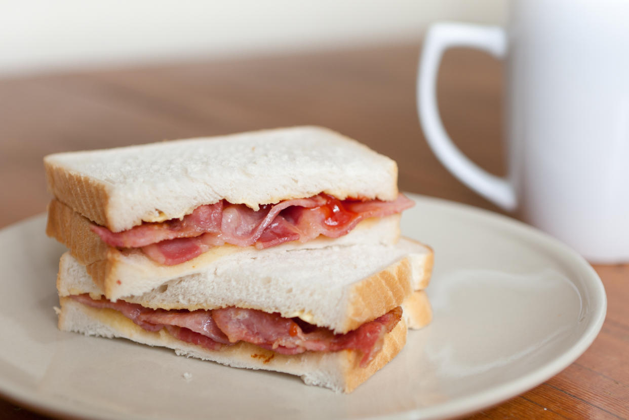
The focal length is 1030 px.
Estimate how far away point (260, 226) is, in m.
0.358
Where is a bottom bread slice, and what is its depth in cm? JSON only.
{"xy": [239, 352], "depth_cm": 33.9}
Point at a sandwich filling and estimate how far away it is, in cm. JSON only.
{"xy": [255, 328], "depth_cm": 34.3}
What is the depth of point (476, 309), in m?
0.370
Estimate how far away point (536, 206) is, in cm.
43.9
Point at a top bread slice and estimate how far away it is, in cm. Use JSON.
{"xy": [218, 174], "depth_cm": 35.1}
